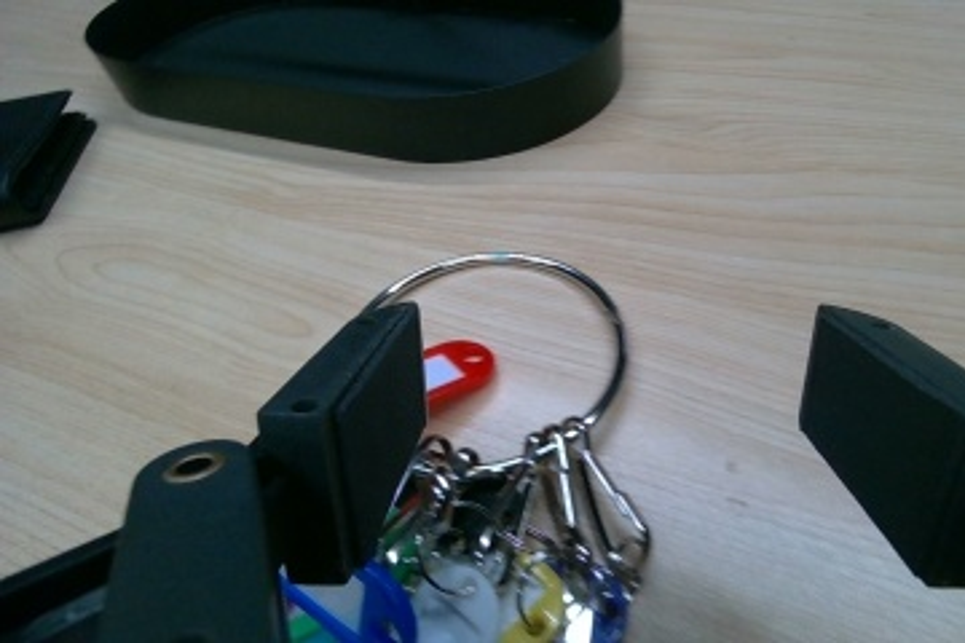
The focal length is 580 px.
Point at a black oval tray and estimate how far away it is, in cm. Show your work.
Location: (451, 79)
Edges: (116, 80), (617, 80)
Size in pixels = 617 - 116 = 501 px
True size ≈ 24.4 cm
Depth = focal length · true size / size in pixels = 580 · 24.4 / 501 = 28.2 cm
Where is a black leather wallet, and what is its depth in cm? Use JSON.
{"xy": [44, 135], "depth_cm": 25.6}
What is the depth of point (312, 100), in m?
0.242
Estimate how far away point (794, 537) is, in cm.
13.2
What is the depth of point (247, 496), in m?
0.062
